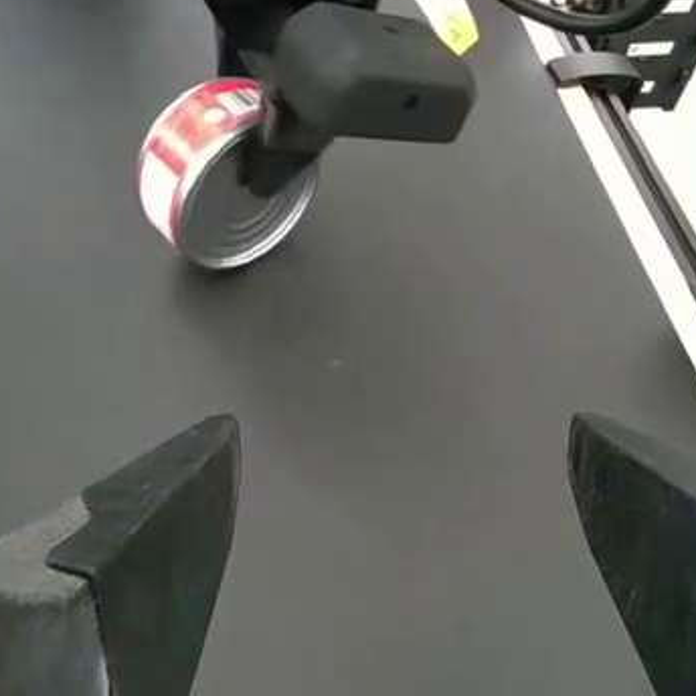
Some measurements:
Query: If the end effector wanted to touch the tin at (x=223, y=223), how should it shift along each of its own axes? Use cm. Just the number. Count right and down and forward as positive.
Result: -6.5, -0.2, 20.8
